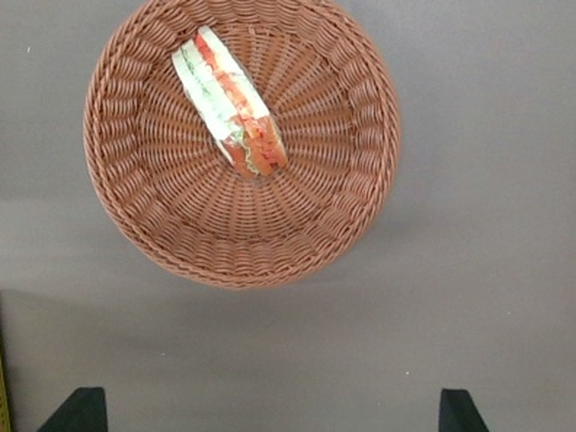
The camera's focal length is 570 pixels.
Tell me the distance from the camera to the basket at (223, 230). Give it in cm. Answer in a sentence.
The distance between the lens and the basket at (223, 230) is 58.7 centimetres.
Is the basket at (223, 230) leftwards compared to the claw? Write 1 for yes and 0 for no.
1
